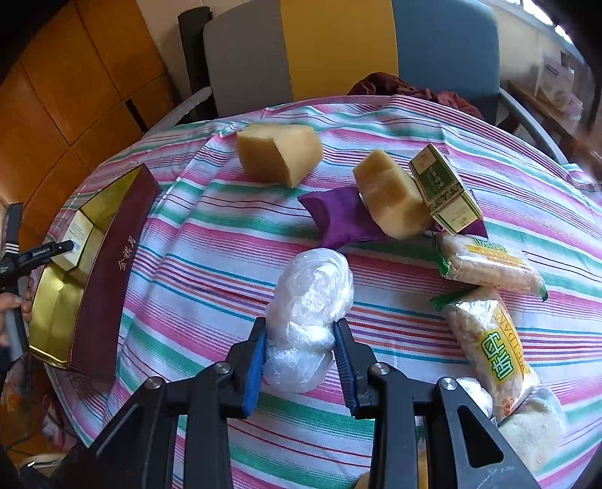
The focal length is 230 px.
Input: distance the surface at (296,368) and the surface at (488,169)
Output: approximately 300 mm
Input: distance the surface at (386,280) and the surface at (301,327)
Output: approximately 93 mm
Input: distance the surface at (325,357) and the surface at (487,160)
Output: approximately 307 mm
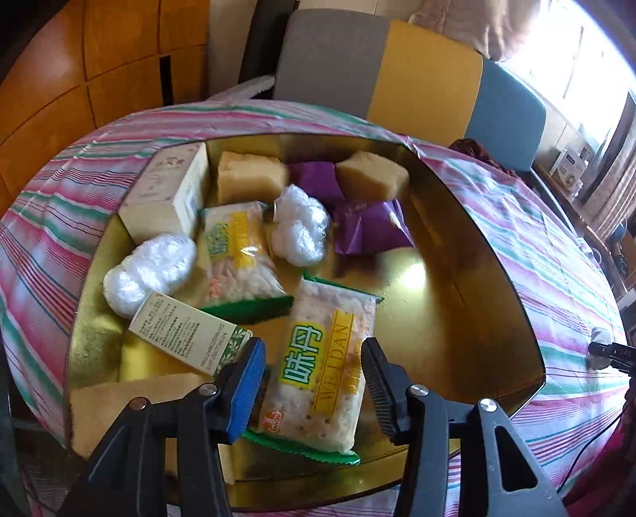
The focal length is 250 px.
Input: distance the surface at (158,412) and the surface at (225,270)
Output: approximately 98 mm
Input: distance the surface at (446,266) and the surface at (274,124)
Output: approximately 333 mm
Input: distance the surface at (437,110) and the surface at (338,376)
Output: approximately 953 mm
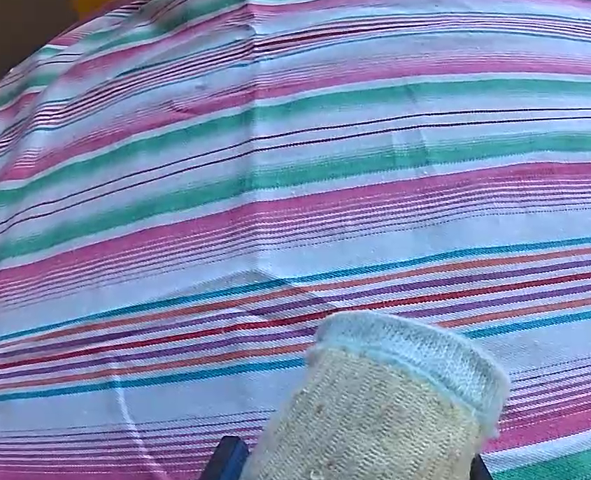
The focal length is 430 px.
Input: distance the surface at (384,85) and the surface at (223,301)
Output: approximately 133 mm
Input: distance the surface at (404,339) and the surface at (413,389)
Output: approximately 13 mm
Input: distance the surface at (26,382) and the surface at (17,125)
Output: approximately 215 mm
